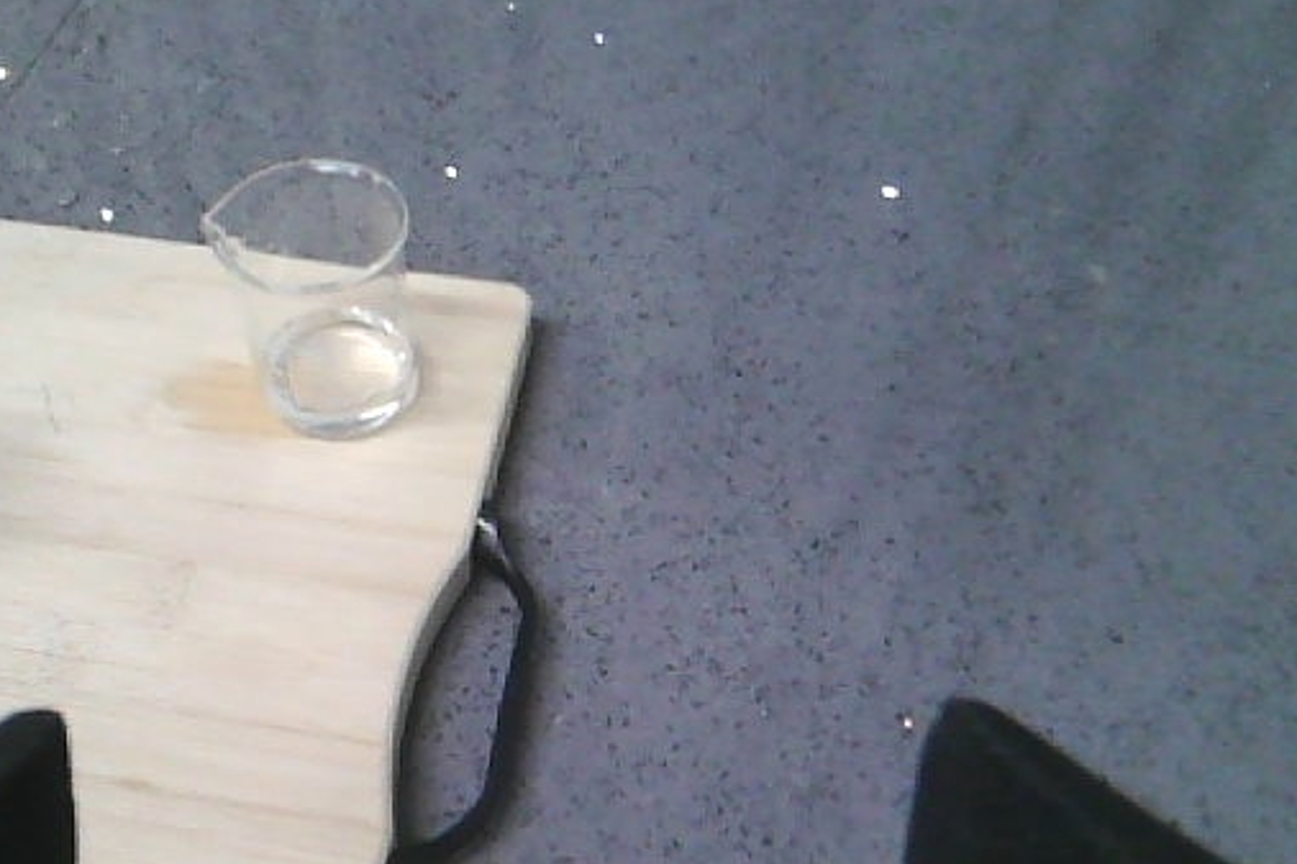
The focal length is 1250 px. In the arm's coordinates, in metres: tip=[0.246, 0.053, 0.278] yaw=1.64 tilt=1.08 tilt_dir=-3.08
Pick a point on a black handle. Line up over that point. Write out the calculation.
Black handle: at (511, 724)
Where the gripper would land: below the image
Offset right in the image ≈ 0.001 m
Offset up in the image ≈ 0.095 m
Image right, in the arm's axes = (cos(yaw), sin(yaw)) = (cos(1.64), sin(1.64)) = (-0.069, 0.998)
Image up, in the arm's axes = (-sin(yaw), cos(yaw)) = (-0.998, -0.069)
Move = offset right * image right + offset up * image up = 0.001 * (-0.069, 0.998) + 0.095 * (-0.998, -0.069) = (-0.095, -0.006) m
New position = tip + move = (0.246, 0.053) + (-0.095, -0.006) = (0.151, 0.047) m
Distance to move = sqrt((-0.095)^2 + (-0.006)^2) = 0.095 m
Lined up to begin with (within 0.02 m)? 0.095 >= 0.02, so no
